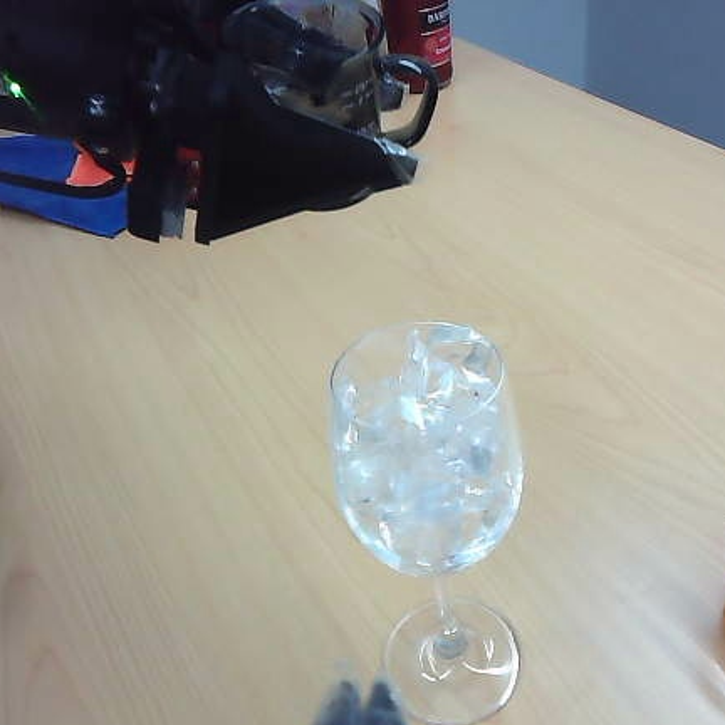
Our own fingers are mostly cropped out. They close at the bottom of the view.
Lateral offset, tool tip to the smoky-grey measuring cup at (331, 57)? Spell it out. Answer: four centimetres left
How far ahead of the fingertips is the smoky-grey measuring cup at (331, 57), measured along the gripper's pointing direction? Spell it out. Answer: twenty-five centimetres
